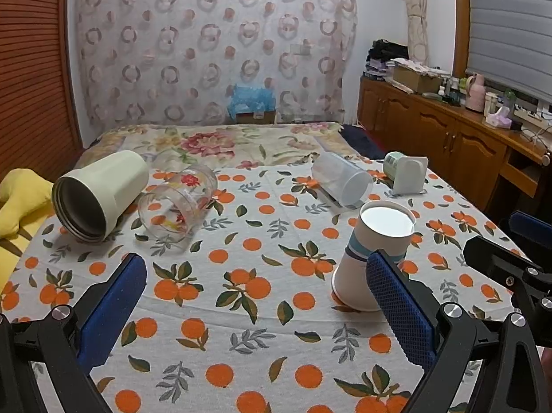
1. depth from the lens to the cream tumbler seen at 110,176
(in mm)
299 millimeters.
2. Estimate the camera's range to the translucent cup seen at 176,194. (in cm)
28.8 centimeters.
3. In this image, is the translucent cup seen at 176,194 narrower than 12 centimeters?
Yes.
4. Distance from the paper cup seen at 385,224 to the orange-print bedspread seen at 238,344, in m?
0.155 meters.
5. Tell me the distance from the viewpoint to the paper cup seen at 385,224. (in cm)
20.1 centimeters.
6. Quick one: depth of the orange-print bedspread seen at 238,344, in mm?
193 millimeters.
